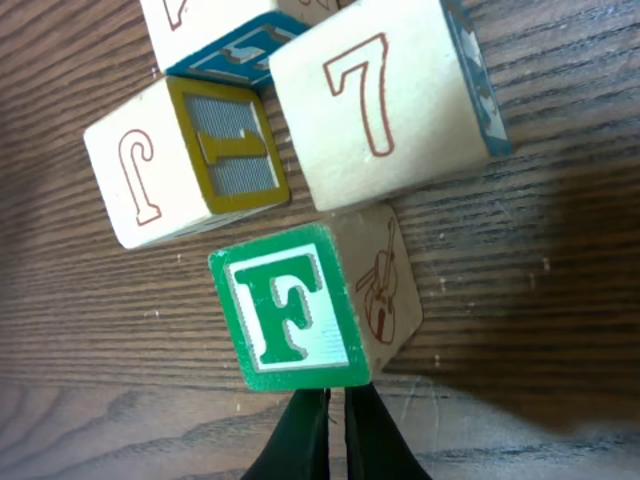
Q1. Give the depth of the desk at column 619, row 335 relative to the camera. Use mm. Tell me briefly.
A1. Around 81 millimeters.

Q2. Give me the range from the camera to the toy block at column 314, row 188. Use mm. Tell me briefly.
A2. Maybe 74 millimeters.

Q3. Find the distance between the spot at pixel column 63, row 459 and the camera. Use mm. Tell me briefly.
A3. Looks like 202 millimeters.

